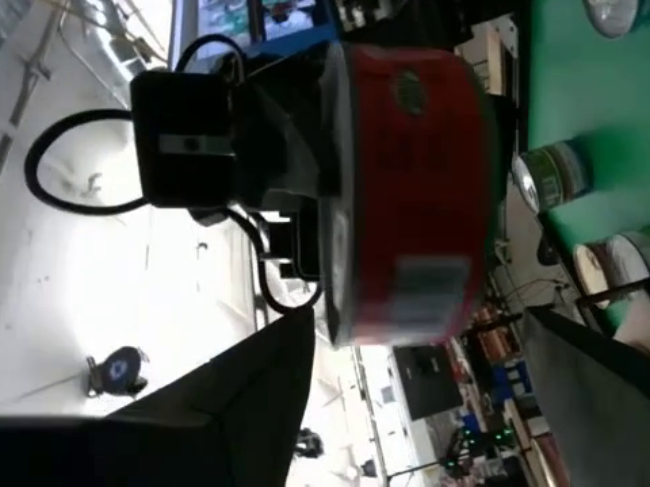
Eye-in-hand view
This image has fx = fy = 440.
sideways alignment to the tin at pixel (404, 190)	left by 5 millimetres
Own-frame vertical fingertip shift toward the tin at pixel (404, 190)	up
